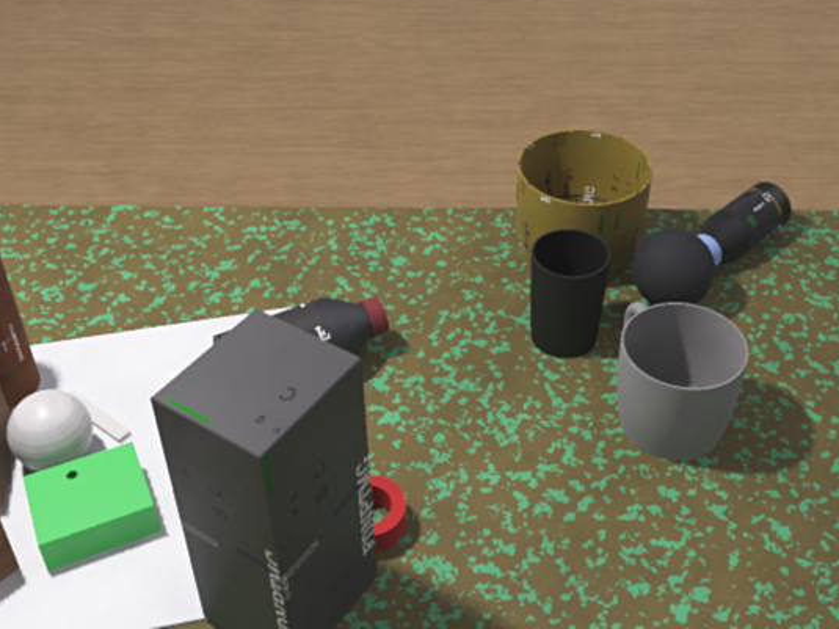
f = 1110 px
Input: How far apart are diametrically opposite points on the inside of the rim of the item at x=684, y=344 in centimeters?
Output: approx. 8.4 cm
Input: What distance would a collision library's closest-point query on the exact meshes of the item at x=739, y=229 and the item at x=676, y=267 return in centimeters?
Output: approx. 0.7 cm
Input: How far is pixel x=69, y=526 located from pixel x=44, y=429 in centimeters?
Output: approx. 7.2 cm
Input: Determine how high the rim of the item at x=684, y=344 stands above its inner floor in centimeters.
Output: approx. 7.2 cm
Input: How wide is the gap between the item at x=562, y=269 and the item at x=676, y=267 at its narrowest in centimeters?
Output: approx. 3.9 cm
